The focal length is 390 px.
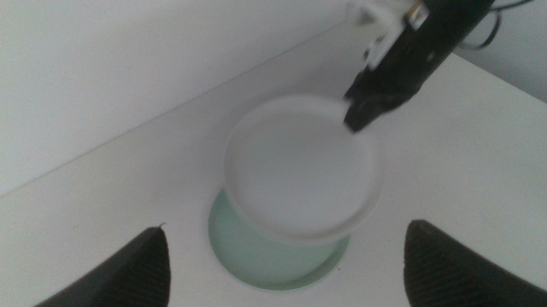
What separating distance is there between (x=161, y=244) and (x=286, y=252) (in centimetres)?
40.8

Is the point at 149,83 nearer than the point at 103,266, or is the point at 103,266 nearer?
the point at 103,266

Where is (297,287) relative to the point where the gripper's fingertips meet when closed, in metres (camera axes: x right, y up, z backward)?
(0.025, -0.132, -0.350)

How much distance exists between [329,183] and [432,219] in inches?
6.61

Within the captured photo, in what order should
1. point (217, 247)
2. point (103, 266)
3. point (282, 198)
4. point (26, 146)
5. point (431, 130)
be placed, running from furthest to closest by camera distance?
point (431, 130), point (26, 146), point (217, 247), point (282, 198), point (103, 266)

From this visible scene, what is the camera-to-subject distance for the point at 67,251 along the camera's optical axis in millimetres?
523

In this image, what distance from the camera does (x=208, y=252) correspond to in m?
0.51

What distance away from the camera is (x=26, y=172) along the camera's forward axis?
58.7 cm

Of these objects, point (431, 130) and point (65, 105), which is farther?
point (431, 130)

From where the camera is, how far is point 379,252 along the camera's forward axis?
505mm

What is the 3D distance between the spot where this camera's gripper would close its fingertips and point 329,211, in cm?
34.8

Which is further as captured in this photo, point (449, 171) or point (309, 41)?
point (309, 41)

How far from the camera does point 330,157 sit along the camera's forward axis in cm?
48.7

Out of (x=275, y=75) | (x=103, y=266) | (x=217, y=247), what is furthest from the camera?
(x=275, y=75)

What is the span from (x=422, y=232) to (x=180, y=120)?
0.63 m

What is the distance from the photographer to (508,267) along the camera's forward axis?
1.596 feet

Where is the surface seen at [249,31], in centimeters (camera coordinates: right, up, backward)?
(-4.4, 22.7, -71.7)

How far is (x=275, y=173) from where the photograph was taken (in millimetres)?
484

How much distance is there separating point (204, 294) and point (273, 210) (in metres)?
0.14

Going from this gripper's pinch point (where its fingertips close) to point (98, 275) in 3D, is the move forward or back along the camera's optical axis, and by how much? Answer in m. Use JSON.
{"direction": "back", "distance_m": 0.031}

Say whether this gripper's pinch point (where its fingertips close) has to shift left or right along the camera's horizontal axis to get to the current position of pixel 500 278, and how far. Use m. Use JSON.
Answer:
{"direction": "right", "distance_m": 0.044}

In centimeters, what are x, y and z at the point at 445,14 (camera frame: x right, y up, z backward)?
(14.2, 11.5, -32.1)

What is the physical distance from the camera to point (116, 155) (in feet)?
2.09

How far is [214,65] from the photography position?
27.93 inches

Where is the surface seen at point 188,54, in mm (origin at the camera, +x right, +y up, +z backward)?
(-143, 169, -657)

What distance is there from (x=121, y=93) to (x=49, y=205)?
0.20m

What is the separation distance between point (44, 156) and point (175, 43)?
26.5cm
